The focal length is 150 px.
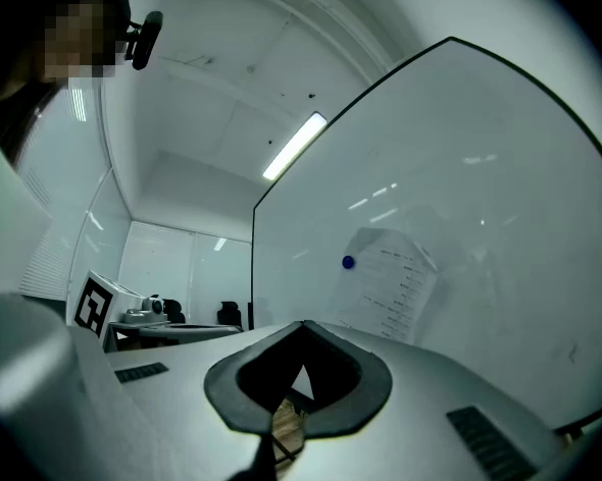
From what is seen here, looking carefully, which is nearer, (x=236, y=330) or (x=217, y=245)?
(x=236, y=330)

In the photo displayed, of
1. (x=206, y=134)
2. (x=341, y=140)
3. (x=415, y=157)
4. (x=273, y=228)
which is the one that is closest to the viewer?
(x=415, y=157)

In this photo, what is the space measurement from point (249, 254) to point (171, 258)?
1.41m

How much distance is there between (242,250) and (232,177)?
1.72 meters

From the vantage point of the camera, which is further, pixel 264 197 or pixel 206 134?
pixel 206 134

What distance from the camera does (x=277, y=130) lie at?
2283 millimetres

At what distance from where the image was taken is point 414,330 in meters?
0.20

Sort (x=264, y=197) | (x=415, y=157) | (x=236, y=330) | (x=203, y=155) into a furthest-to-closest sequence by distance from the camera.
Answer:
(x=203, y=155) → (x=264, y=197) → (x=415, y=157) → (x=236, y=330)

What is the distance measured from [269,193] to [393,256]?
0.70m

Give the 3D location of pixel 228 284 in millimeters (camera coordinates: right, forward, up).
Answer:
(-1298, 2530, -781)

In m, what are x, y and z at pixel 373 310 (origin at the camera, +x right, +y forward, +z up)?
(0.144, 0.270, -0.137)

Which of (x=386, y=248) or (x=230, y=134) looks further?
(x=230, y=134)

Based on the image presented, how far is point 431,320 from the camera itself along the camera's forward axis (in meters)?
0.18

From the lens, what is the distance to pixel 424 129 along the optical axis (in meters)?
0.23

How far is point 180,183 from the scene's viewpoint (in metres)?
2.50

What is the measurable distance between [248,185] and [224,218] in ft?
3.45

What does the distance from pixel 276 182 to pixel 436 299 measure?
773 millimetres

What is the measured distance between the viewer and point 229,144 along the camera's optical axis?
94.82 inches

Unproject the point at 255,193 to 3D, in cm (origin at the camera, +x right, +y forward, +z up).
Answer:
(-108.3, 354.4, 113.9)

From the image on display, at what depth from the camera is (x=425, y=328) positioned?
187 millimetres

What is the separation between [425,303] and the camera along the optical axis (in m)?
0.20

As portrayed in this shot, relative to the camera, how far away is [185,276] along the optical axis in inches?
84.49

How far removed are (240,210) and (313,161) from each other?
9.861ft
